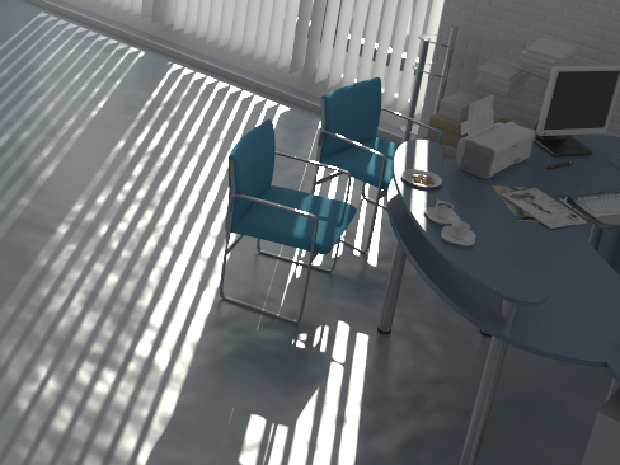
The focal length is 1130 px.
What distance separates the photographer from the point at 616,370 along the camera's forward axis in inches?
147

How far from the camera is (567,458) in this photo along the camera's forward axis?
4.55m

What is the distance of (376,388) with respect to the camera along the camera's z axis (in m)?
4.75

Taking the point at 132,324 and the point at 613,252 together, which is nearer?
the point at 132,324

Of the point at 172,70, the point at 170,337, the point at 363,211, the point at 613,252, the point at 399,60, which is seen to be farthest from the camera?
the point at 172,70

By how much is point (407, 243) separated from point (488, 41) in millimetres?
2427

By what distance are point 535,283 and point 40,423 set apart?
6.13 ft

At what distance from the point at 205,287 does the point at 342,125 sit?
1184 millimetres

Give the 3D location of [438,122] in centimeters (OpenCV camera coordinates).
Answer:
(72, -62, 634)

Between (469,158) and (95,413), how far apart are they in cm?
189

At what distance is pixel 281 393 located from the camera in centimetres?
461

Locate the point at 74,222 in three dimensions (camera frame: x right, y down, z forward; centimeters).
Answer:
(-117, -5, 555)

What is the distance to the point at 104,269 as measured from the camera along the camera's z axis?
521 cm

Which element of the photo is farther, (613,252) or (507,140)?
(613,252)

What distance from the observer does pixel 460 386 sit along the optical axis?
4.85 m

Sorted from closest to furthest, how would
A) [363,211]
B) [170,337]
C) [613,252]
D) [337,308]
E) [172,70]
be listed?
[170,337], [337,308], [613,252], [363,211], [172,70]

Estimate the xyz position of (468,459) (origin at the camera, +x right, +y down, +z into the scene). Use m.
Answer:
(0.56, 0.80, 4.14)

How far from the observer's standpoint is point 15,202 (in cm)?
563

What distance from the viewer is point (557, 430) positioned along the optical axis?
15.4 ft

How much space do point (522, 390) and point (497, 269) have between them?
117 cm

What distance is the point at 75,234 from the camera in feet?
17.9

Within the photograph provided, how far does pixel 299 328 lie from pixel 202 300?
18.0 inches
